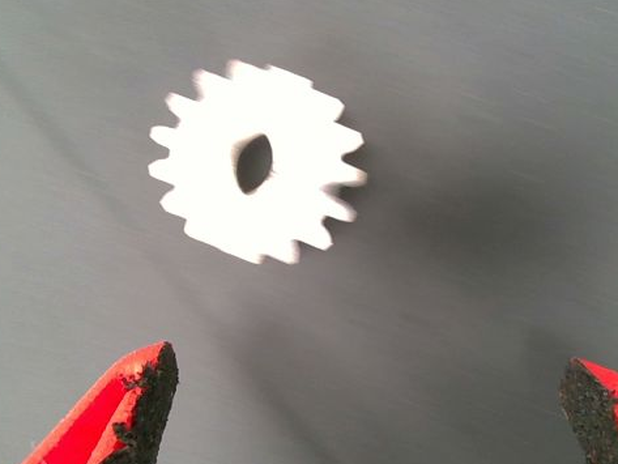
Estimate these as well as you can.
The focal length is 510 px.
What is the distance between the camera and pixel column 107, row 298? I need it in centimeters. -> Around 14.4 cm
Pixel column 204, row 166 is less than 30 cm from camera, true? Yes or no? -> Yes
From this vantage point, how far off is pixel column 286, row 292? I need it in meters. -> Around 0.134 m
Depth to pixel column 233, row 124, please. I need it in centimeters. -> Around 11.5 cm
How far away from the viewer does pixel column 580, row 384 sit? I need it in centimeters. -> Around 8.8 cm
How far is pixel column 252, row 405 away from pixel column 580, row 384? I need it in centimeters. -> Around 8.4 cm
